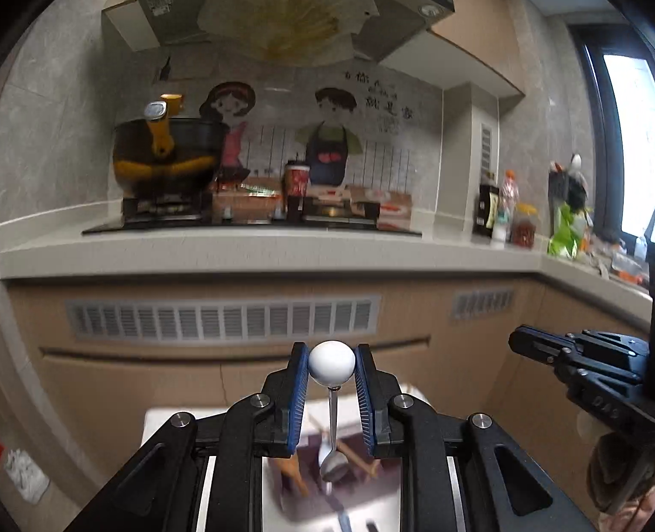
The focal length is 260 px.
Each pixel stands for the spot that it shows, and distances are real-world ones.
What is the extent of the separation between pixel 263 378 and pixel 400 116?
42.59 inches

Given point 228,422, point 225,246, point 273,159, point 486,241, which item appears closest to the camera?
point 228,422

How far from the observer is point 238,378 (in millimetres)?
428

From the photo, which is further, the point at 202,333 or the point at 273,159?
the point at 273,159

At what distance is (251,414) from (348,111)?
3.466 feet

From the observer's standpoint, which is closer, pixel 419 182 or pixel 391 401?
pixel 391 401

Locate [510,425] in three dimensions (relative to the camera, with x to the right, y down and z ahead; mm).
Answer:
(653, 555, 633)

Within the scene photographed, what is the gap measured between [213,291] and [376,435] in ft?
1.193

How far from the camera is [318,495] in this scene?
20.2cm

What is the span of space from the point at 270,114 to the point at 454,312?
0.864 meters

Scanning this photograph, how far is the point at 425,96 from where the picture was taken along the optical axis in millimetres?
961

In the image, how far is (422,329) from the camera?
0.529m

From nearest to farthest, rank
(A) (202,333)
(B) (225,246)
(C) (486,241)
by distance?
(B) (225,246), (A) (202,333), (C) (486,241)

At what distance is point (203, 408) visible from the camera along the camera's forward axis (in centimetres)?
41.5

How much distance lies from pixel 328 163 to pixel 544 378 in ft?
3.482

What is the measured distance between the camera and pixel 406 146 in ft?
3.304

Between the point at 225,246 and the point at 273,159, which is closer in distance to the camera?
the point at 225,246

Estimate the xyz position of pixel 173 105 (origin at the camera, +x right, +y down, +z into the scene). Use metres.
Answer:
(-0.322, -0.344, 0.408)

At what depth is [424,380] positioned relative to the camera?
0.581 metres

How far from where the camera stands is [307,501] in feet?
0.648

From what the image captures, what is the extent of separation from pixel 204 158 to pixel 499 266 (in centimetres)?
71.1

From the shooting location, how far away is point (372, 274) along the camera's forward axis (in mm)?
453

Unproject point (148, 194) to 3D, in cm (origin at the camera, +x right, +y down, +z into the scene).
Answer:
(-39.7, -16.3, 47.0)
